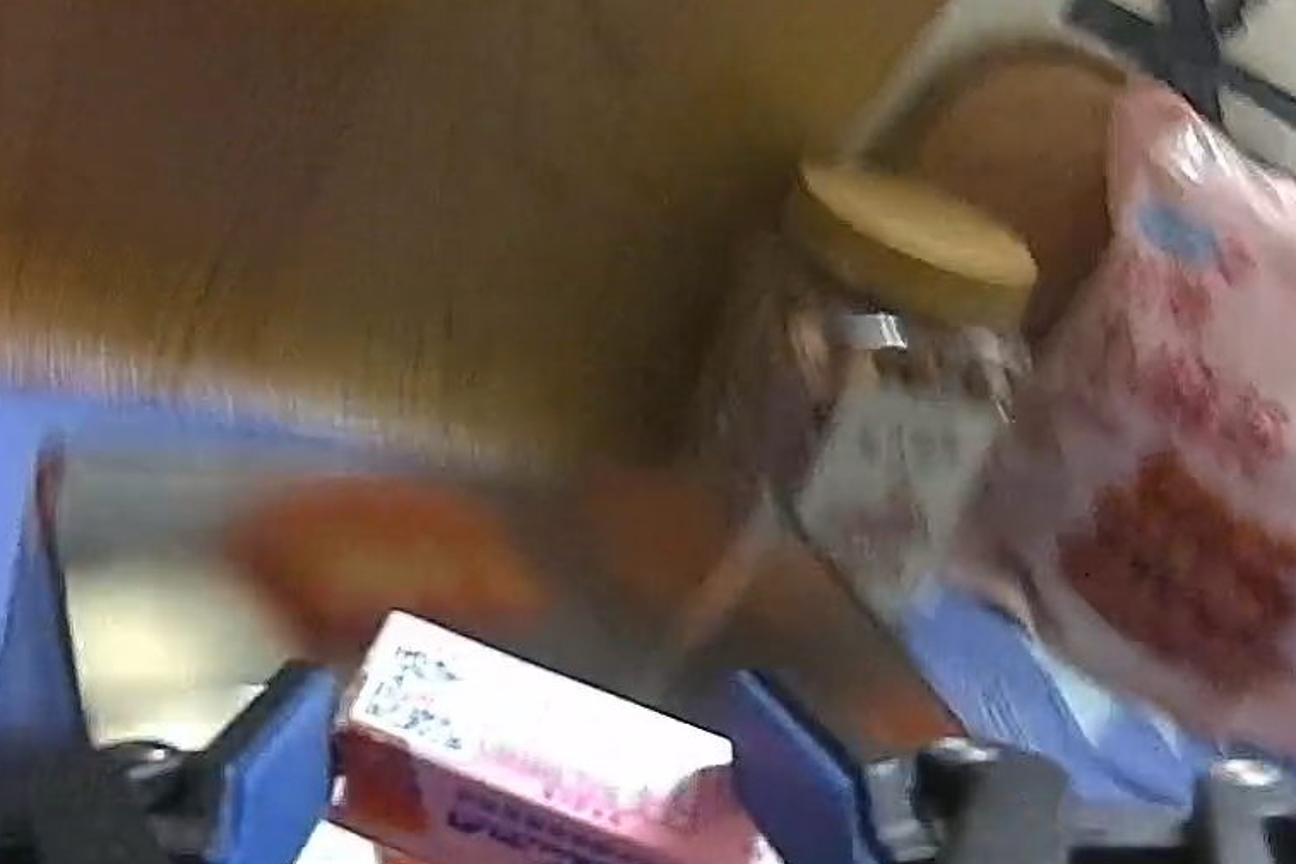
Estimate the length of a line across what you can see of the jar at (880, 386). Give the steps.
Real size ~ 10.4 cm
Edge pixels: (727, 319), (996, 438)
Apparent size = sqrt((996 - 727)**2 + (438 - 319)**2) = 294 px
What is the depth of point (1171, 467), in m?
0.476
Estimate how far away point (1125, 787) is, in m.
0.432
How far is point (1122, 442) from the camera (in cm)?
48.7
